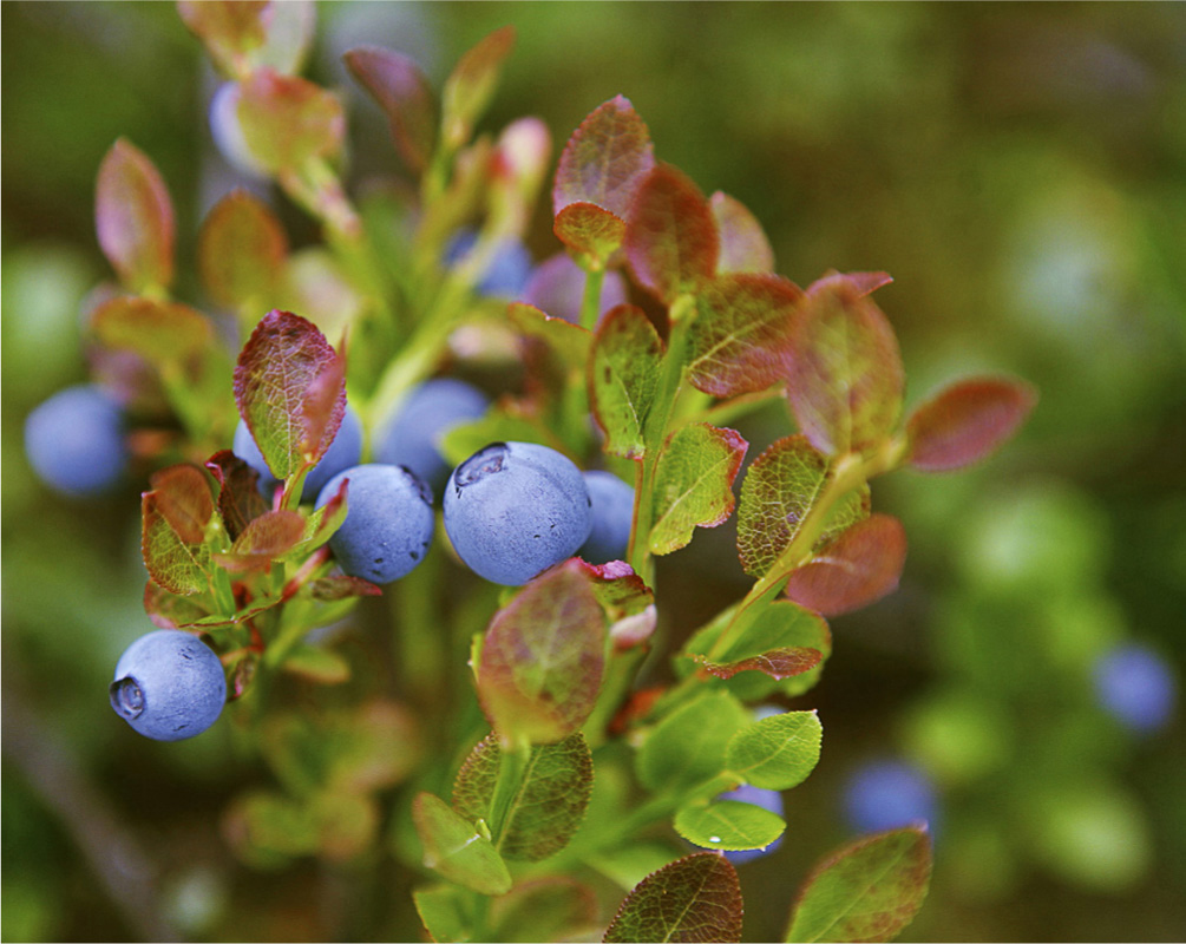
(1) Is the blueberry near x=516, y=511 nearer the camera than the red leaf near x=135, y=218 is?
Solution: Yep.
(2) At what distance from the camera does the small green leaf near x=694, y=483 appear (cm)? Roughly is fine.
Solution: 8 cm.
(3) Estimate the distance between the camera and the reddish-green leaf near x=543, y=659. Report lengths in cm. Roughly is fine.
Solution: 7 cm.
